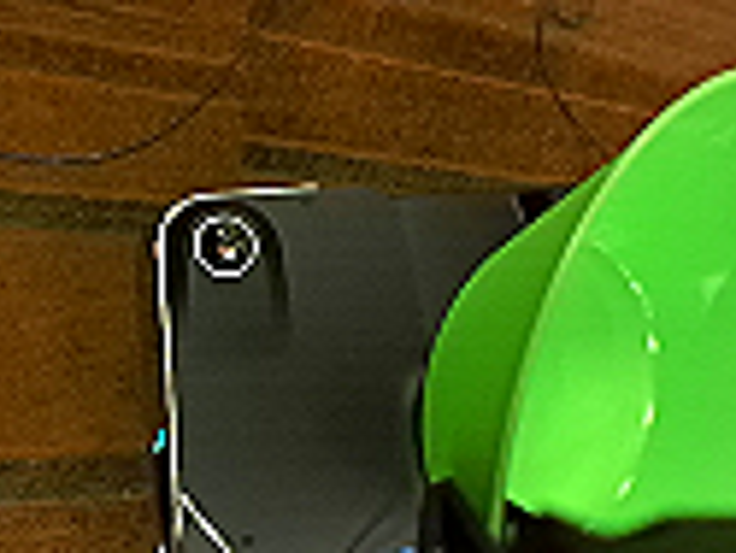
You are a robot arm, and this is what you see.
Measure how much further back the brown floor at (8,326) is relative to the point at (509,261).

19.7 inches

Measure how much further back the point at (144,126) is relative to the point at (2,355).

4.3 inches

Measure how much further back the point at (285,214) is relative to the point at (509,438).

15.3 inches

